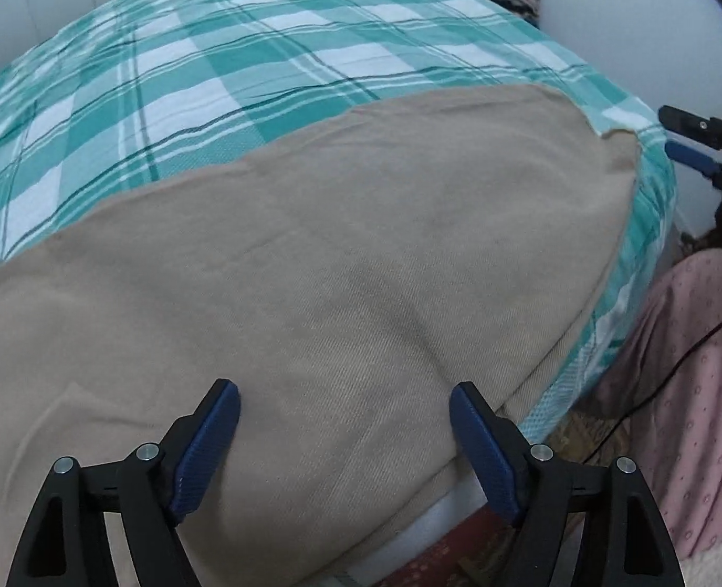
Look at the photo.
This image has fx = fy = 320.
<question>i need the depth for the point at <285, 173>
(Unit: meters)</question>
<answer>0.172 m.</answer>
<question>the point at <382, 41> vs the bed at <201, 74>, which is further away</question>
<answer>The point at <382, 41>.</answer>
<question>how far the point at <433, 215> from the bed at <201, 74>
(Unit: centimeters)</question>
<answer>27.8 cm.</answer>
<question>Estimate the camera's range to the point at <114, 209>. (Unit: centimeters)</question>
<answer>15.8 cm.</answer>
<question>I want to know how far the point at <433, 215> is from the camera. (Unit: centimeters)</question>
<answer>15.5 cm.</answer>
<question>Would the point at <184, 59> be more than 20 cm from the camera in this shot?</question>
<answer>Yep.</answer>
